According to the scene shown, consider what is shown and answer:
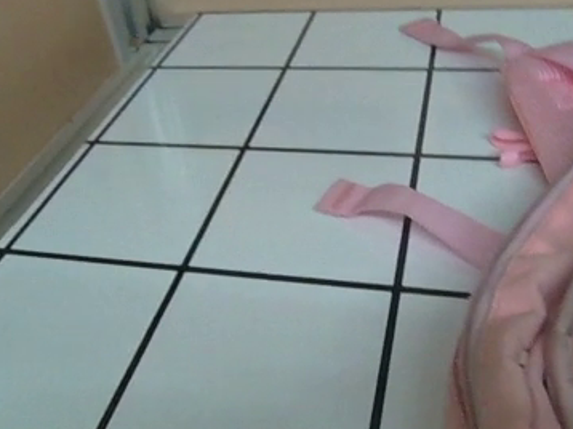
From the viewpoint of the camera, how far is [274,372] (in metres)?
0.245

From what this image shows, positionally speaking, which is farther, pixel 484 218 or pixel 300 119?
pixel 300 119

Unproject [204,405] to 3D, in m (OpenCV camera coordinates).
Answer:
(-0.031, 0.072, 0.237)

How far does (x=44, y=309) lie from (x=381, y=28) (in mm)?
321

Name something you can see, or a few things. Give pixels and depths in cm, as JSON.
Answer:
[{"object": "loose strap", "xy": [402, 202], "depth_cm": 30.2}]

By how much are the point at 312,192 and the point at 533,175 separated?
0.369ft

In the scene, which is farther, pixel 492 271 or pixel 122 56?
pixel 122 56

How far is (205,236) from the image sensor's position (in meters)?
0.313

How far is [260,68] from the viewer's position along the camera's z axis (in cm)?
44.9

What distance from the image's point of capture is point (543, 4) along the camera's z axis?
499 mm

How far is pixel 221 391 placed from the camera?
0.241m

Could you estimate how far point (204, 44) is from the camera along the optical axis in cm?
49.2

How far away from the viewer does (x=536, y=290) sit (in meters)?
0.194

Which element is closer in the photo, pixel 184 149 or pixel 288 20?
pixel 184 149

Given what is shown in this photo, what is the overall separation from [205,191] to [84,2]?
0.274 metres

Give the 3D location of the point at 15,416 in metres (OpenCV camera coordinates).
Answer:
(-0.105, 0.078, 0.243)

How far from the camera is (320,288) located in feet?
0.908

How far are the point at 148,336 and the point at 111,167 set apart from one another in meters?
0.139
